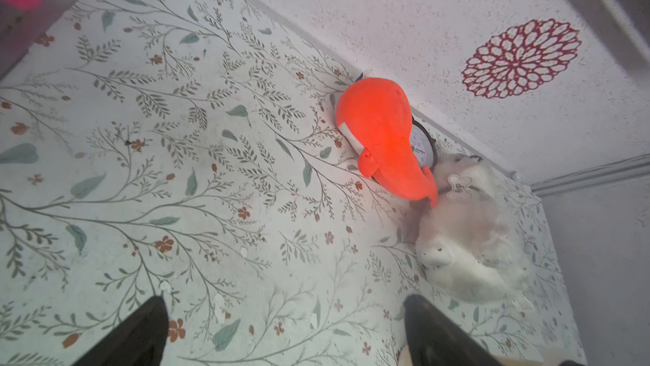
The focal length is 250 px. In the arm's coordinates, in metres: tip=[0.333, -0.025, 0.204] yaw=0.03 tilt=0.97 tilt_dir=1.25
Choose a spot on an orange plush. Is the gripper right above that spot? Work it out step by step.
Orange plush: at (378, 129)
Spot straight below the gripper: (206, 293)
Gap right in the image: about 0.202 m
Gap up in the image: about 0.197 m
Image right, in the arm's axes = (cos(yaw), sin(yaw)) = (cos(0.03), sin(0.03)) = (1.000, 0.030)
Image up, in the arm's axes = (-sin(yaw), cos(yaw)) = (-0.030, 1.000)
Move = gap right * image right + gap up * image up = 0.202 * (1.000, 0.030) + 0.197 * (-0.030, 1.000) = (0.196, 0.203) m
New position = tip + move = (0.333, -0.025) + (0.196, 0.203) = (0.529, 0.178) m
Length of the move = sqrt(0.196^2 + 0.203^2) = 0.282 m
Lined up (within 0.02 m)? 0.282 >= 0.02, so no
